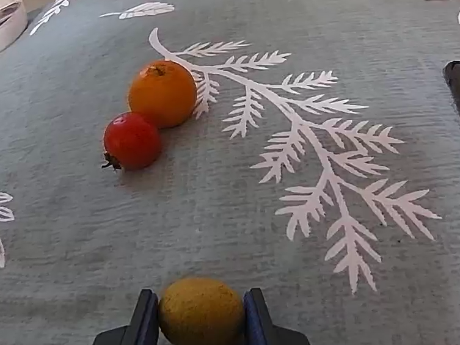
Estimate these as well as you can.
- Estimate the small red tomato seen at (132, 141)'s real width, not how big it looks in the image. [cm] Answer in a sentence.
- The true width of the small red tomato seen at (132, 141) is 3.0 centimetres.
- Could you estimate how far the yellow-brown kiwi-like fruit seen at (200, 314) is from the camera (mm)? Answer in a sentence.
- Along the camera's viewing axis, the yellow-brown kiwi-like fruit seen at (200, 314) is 110 millimetres out.
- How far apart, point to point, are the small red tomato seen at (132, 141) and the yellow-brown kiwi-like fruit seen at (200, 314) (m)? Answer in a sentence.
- Between the small red tomato seen at (132, 141) and the yellow-brown kiwi-like fruit seen at (200, 314), the distance is 0.103 metres.
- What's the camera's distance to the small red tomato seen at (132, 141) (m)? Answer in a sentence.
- The small red tomato seen at (132, 141) is at a depth of 0.182 metres.
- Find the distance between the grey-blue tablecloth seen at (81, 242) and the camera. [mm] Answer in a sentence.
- The camera sees the grey-blue tablecloth seen at (81, 242) at a depth of 171 millimetres.
